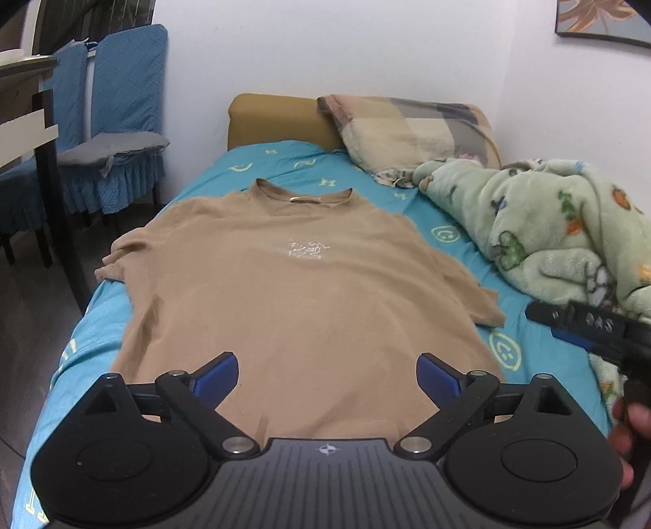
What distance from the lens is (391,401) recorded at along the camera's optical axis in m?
0.24

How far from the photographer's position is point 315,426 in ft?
0.71

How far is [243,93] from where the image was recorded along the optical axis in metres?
0.96

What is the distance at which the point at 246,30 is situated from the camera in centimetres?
81.9

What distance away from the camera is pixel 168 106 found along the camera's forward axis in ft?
3.18

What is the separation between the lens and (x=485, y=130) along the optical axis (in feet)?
3.13

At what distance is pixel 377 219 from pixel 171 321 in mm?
383

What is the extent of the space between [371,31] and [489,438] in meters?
1.28

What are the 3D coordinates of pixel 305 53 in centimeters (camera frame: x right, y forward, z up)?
(-8.9, 90.1, 86.8)

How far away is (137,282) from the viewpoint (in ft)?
1.07

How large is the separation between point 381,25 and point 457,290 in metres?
1.09

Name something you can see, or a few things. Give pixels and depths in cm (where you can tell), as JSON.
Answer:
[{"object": "dark table", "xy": [36, 121]}, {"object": "checked pillow", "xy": [410, 130], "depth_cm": 87.5}, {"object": "crumpled green fleece blanket", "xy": [549, 228], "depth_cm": 43.4}, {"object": "tan T-shirt", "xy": [292, 293], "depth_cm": 35.5}, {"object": "turquoise bed sheet", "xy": [443, 215], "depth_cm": 72.4}, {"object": "tan headboard", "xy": [276, 117], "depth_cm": 93.3}]

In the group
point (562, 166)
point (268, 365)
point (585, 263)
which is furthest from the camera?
point (562, 166)

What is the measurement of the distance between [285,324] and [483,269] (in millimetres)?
417

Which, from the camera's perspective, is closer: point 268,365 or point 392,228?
point 268,365

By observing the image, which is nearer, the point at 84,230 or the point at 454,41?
the point at 454,41

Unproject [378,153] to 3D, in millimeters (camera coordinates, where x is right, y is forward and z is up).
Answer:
(146, 831, 386)

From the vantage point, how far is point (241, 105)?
3.035ft
